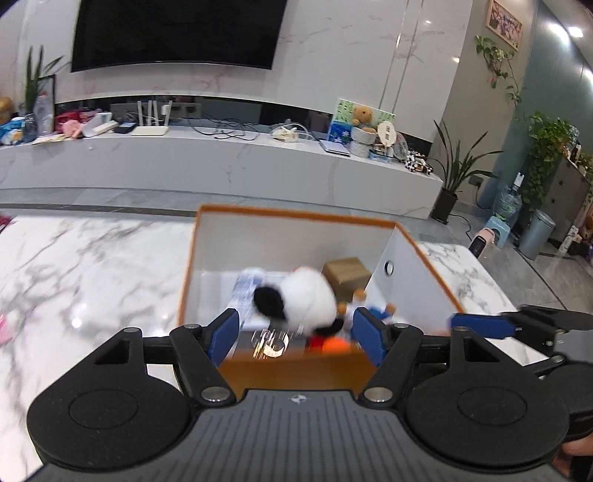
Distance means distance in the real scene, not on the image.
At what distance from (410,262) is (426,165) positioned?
148.9 centimetres

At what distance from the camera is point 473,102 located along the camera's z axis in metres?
1.45

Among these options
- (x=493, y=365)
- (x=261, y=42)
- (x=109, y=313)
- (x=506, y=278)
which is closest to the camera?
(x=493, y=365)

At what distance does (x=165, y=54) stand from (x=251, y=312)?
1.37 m

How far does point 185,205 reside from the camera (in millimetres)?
1250

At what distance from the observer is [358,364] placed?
0.21 metres

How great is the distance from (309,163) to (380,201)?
20.22 inches

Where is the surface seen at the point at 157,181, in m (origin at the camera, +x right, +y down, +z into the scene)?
(-0.720, -0.356, 1.253)

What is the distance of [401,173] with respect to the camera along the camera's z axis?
4.877 feet

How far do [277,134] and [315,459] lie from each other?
1479 mm

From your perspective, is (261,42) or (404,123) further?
(404,123)

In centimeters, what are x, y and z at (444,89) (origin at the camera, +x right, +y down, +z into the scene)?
(93.2, -103.7, 137.3)

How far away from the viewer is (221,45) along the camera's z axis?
3.334ft

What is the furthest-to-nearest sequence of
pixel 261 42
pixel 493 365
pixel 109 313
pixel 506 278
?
1. pixel 506 278
2. pixel 261 42
3. pixel 109 313
4. pixel 493 365

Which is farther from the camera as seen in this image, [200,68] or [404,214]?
[404,214]

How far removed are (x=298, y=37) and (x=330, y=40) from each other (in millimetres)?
171

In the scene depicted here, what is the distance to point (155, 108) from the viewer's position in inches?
46.43

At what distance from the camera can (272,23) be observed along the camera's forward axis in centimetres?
98.5

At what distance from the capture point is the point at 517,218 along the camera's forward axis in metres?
1.99

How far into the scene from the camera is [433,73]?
130.3 cm

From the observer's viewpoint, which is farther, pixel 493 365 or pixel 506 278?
pixel 506 278

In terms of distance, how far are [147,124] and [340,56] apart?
109.1cm

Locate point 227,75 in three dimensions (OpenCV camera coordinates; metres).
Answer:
(-0.369, -0.906, 1.187)
